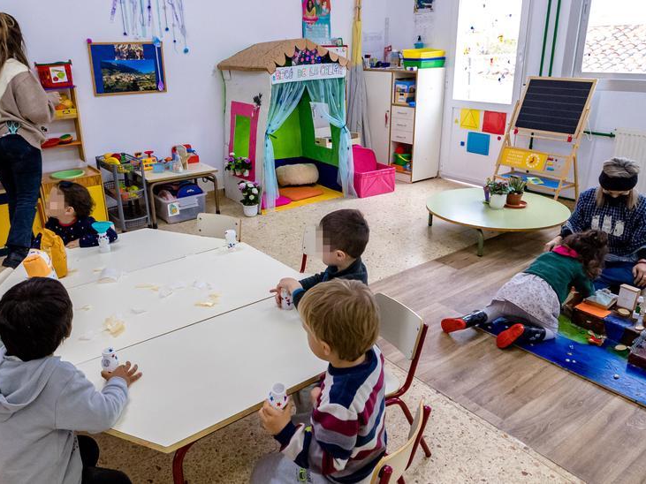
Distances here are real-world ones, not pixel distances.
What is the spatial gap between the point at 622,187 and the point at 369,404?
2.81m

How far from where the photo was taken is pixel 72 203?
3109mm

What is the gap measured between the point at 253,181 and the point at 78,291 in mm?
3405

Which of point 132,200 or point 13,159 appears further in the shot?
point 132,200

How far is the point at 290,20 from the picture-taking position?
6079 millimetres

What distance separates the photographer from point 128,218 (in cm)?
516

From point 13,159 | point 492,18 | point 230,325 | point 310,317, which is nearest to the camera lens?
point 310,317

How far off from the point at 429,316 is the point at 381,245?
1.26 metres

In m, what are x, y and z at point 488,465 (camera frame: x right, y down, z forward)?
(0.72, 0.97, 2.41)

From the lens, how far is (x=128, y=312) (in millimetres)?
2284

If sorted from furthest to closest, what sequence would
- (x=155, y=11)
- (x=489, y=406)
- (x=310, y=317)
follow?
1. (x=155, y=11)
2. (x=489, y=406)
3. (x=310, y=317)

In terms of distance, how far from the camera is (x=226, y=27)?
564 centimetres

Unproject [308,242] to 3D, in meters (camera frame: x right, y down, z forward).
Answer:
(-0.08, 0.00, 2.95)

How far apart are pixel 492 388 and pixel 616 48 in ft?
13.0

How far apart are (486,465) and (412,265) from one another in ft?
7.11

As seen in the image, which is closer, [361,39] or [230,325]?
[230,325]

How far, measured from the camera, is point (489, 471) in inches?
93.5

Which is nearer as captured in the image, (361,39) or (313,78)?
(313,78)

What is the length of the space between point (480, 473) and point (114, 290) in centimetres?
181

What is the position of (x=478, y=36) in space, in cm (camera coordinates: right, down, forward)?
(175, -233, 625)

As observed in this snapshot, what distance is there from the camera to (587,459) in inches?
95.9

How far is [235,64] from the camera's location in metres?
5.47

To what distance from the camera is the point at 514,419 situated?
105 inches
